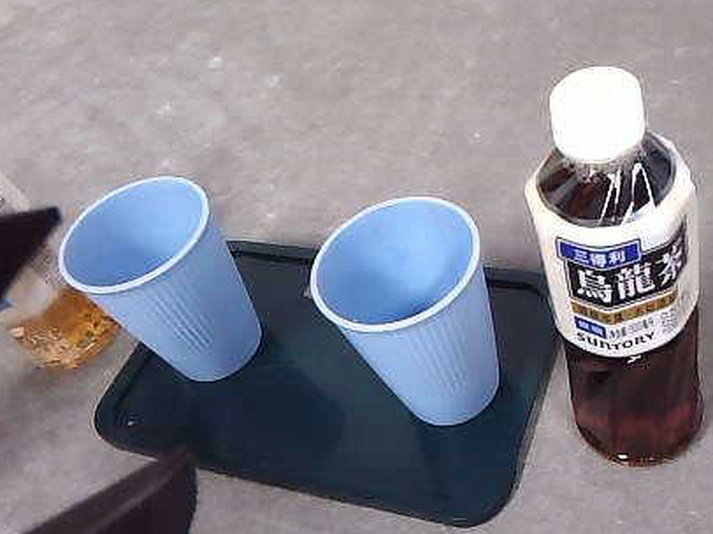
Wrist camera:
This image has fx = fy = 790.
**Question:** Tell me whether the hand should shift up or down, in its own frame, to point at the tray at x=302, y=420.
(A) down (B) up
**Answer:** A

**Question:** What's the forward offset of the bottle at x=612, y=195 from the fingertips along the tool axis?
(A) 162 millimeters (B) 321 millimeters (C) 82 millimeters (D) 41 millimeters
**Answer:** A

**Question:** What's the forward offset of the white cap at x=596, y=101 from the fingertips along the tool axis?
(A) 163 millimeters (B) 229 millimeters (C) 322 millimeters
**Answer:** A

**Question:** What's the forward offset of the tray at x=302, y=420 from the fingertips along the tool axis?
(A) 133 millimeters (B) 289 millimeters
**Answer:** B

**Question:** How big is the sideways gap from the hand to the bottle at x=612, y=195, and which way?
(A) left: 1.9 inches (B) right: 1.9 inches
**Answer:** B

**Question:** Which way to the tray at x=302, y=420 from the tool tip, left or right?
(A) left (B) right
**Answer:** A

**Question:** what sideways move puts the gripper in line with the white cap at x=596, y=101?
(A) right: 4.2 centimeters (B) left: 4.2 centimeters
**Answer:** A

